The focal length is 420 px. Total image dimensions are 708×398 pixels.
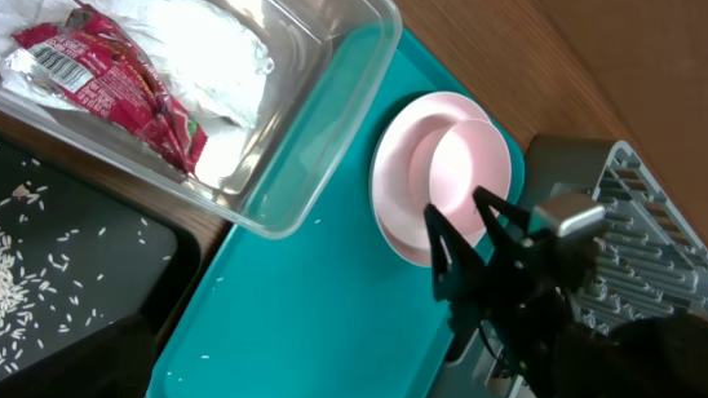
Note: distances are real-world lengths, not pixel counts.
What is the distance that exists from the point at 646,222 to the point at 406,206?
1.442ft

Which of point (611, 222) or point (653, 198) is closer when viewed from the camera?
point (653, 198)

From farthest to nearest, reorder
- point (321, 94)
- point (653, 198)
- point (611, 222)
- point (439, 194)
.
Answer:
point (611, 222) → point (653, 198) → point (439, 194) → point (321, 94)

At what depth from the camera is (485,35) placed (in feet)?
1.586

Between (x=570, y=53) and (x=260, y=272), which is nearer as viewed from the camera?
(x=260, y=272)

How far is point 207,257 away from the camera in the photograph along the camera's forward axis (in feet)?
1.148

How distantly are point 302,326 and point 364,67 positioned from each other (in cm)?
24.6

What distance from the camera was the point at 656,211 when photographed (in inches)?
23.65

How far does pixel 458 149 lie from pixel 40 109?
1.229ft

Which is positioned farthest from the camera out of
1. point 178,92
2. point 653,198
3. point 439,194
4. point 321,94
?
point 653,198

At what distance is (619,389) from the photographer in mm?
73

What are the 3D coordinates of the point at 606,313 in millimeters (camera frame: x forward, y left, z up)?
(562, -340, -154)

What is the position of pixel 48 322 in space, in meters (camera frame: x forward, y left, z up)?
(0.297, 0.217, -0.087)

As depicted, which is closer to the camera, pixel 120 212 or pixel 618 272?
pixel 120 212

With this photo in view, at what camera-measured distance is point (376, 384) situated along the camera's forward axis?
463 mm

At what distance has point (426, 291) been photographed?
0.483 metres

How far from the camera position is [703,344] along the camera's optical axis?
233mm

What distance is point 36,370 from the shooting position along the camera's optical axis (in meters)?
0.067

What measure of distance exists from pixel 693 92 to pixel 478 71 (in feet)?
0.989

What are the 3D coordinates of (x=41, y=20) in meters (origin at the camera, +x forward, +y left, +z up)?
(0.245, 0.185, 0.106)

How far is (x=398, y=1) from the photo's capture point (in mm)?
415

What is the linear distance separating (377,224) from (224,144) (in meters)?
0.159
